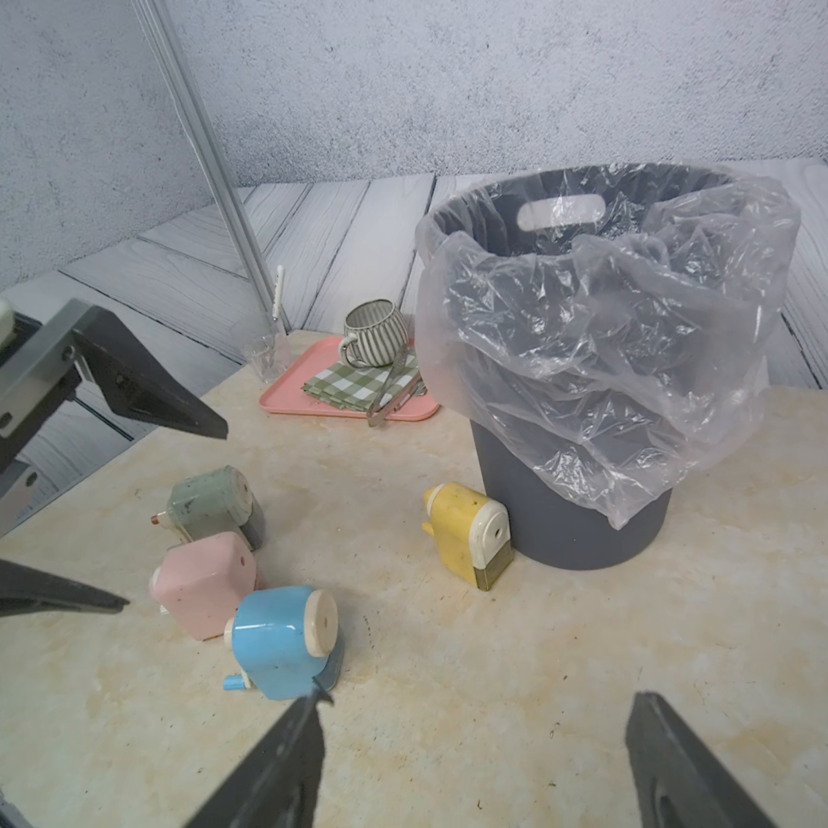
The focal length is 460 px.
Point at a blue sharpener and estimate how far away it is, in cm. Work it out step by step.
Position in the image: (283, 645)
Endpoints: (282, 700), (287, 586)
Size in the image = sqrt((287 - 282)^2 + (700 - 586)^2) = 114 px
Real size: about 9.0 cm
Distance from the camera = focal length * real size / size in the image = 460 * 9.0 / 114 = 36.3 cm
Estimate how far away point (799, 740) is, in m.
0.317
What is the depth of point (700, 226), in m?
0.247
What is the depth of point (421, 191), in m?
0.684
